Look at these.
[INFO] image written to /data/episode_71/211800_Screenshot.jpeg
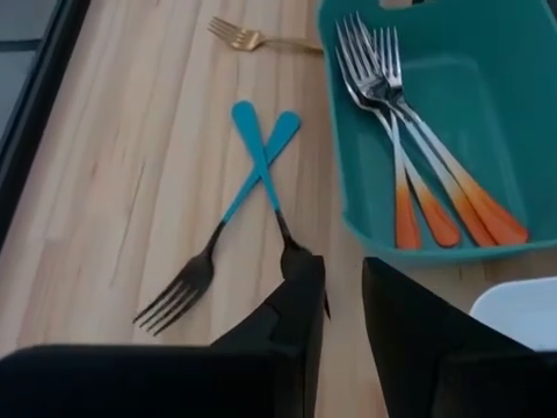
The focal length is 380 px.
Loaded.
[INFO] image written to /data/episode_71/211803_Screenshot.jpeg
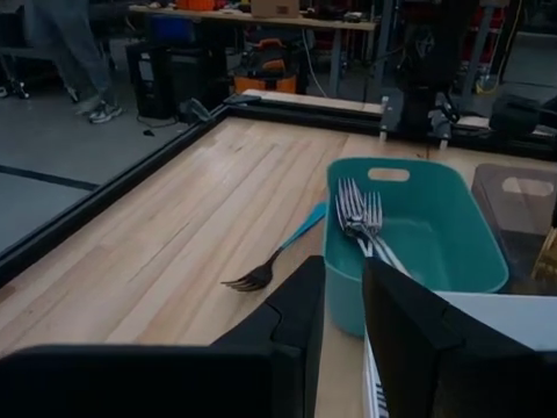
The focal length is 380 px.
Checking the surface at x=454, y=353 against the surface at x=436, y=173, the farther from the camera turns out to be the surface at x=436, y=173.
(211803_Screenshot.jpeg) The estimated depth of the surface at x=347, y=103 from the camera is 82 centimetres.
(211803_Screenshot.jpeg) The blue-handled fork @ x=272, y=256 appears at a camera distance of 41 centimetres.
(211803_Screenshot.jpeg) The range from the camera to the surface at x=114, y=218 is 48 centimetres.
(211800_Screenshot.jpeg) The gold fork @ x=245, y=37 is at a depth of 37 centimetres.
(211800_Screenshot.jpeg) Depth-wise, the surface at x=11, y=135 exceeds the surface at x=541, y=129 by 13 centimetres.
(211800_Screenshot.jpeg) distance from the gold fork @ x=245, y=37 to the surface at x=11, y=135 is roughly 23 centimetres
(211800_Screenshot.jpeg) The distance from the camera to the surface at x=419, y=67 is 32 centimetres.
